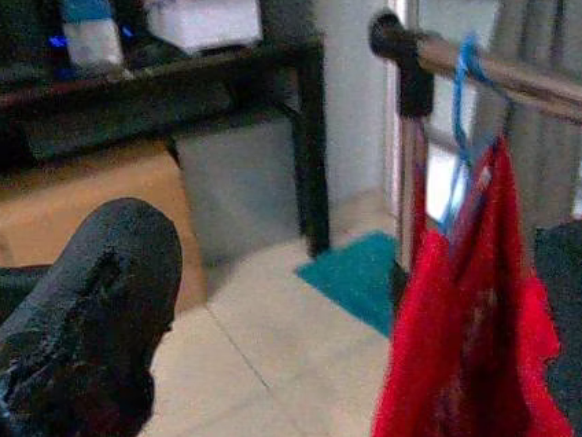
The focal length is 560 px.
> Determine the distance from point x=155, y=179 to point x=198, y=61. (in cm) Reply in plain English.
A straight line from point x=155, y=179 to point x=198, y=61 would be 26.9 cm long.
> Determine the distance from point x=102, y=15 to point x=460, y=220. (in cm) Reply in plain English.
A straight line from point x=102, y=15 to point x=460, y=220 would be 98.7 cm long.
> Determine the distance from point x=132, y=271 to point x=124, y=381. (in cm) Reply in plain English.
A straight line from point x=132, y=271 to point x=124, y=381 would be 1.5 cm long.
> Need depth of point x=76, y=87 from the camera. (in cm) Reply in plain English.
Measured from the camera, point x=76, y=87 is 106.8 cm away.
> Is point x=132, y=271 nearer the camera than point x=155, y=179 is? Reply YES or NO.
YES
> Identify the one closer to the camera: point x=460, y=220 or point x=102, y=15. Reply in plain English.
When point x=460, y=220 and point x=102, y=15 are compared by distance to the camera, the closer is point x=460, y=220.
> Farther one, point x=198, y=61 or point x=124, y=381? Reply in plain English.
Depth comparison of point x=198, y=61 and point x=124, y=381: the farther is point x=198, y=61.
